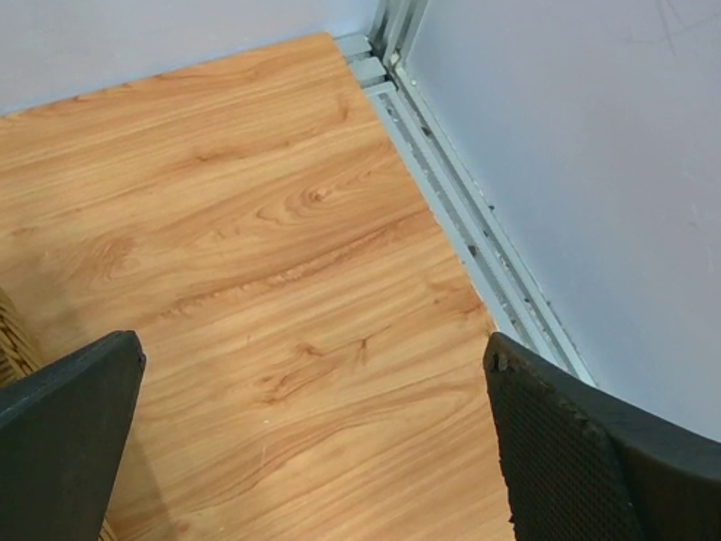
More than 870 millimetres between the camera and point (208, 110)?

No.

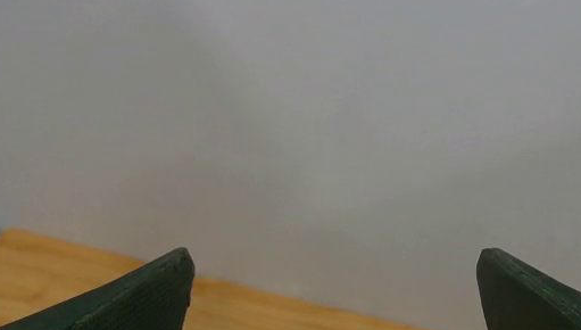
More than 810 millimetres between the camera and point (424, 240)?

No.

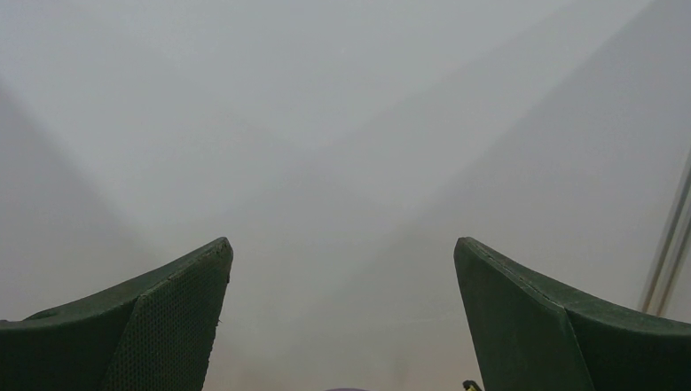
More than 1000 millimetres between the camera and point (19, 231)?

No.

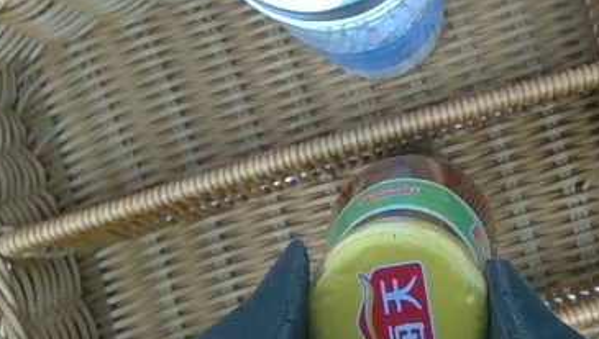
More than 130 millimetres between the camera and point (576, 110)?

Yes.

